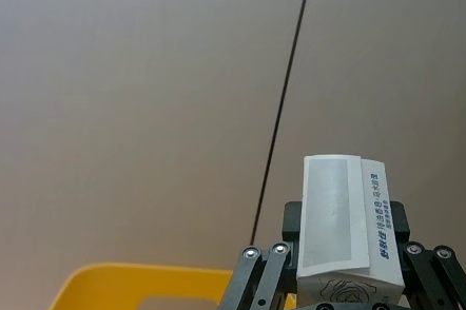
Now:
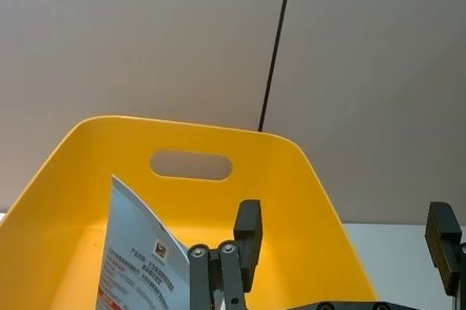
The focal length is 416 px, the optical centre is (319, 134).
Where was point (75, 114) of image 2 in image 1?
[61, 278]
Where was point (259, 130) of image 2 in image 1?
hidden
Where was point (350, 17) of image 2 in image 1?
hidden
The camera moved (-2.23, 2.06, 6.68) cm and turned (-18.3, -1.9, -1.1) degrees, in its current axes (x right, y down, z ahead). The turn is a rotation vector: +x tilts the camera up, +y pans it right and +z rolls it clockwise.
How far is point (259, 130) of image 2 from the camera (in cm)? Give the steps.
In image 1: hidden, so can't triangulate
Estimated depth ≈ 43.9 cm
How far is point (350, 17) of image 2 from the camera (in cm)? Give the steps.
In image 1: hidden, so can't triangulate
Estimated depth ≈ 40.7 cm
